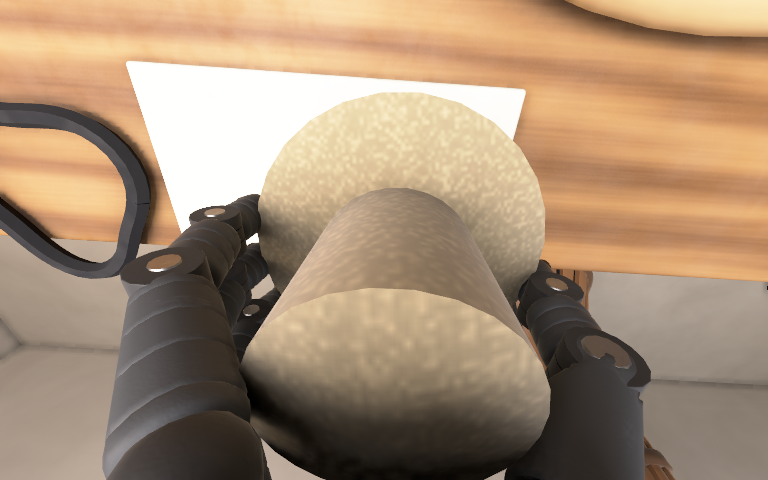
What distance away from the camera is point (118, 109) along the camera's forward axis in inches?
10.58

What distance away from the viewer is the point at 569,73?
249 mm

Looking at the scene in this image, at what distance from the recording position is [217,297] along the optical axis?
0.067 m

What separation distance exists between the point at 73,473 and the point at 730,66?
1970 mm

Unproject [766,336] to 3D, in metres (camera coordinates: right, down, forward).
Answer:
(1.921, 0.485, 1.387)

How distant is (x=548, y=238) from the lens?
0.329 m

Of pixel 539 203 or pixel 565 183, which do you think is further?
pixel 565 183

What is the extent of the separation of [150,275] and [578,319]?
0.408 feet

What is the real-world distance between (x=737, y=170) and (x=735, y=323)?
1782mm

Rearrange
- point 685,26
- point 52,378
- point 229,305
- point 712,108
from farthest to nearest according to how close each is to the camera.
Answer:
point 52,378 → point 712,108 → point 685,26 → point 229,305

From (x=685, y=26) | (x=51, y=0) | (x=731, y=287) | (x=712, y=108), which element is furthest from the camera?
(x=731, y=287)

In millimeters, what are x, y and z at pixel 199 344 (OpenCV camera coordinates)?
(-33, 19, 49)

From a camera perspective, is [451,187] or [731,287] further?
[731,287]

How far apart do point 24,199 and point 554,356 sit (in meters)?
0.525

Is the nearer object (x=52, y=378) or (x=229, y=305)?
(x=229, y=305)

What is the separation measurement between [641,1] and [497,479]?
4.839 feet

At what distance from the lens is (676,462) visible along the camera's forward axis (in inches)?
47.20

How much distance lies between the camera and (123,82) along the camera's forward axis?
257 mm

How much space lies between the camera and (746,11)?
0.195 meters

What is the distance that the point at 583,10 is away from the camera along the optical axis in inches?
8.95

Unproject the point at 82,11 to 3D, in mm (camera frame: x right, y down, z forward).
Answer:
(-254, -192, 233)

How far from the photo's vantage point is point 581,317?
93 mm

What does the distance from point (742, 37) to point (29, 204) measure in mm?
730
